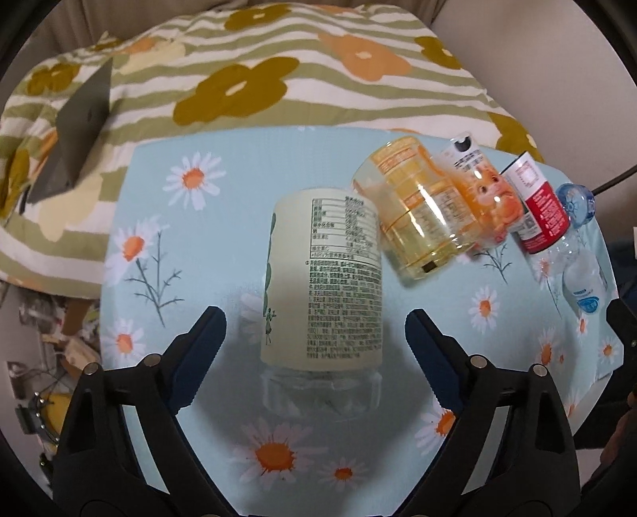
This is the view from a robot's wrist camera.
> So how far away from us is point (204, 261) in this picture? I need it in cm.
15.6 cm
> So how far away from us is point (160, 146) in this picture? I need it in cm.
18.1 cm
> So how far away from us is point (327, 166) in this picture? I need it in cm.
19.2 cm
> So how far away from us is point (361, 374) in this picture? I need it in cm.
14.4 cm
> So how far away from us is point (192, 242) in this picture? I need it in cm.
15.9 cm
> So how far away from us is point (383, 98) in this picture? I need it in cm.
48.6 cm
